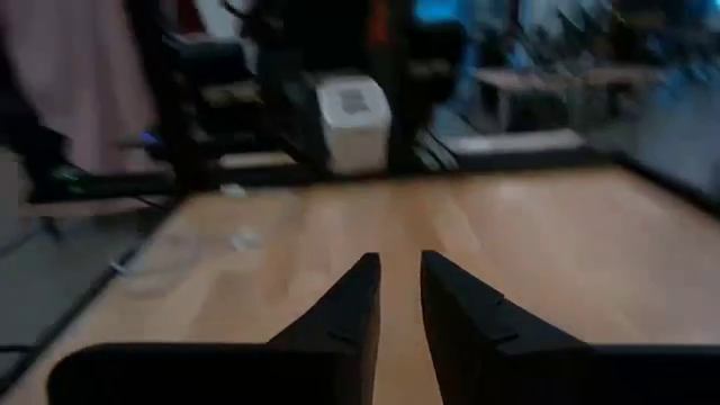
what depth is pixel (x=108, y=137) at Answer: I'd say 186.4 centimetres.
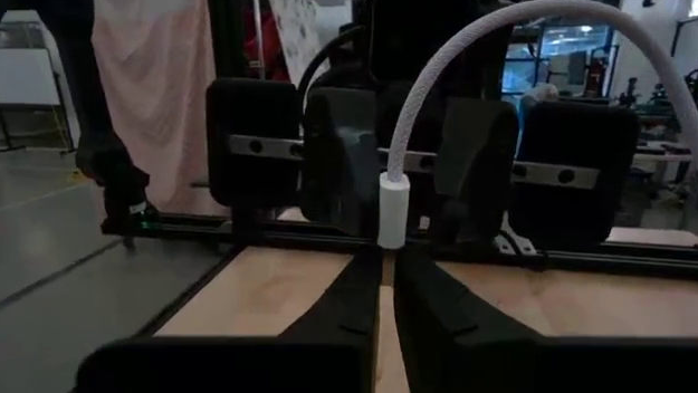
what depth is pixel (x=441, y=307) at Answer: I'd say 6.6 centimetres.
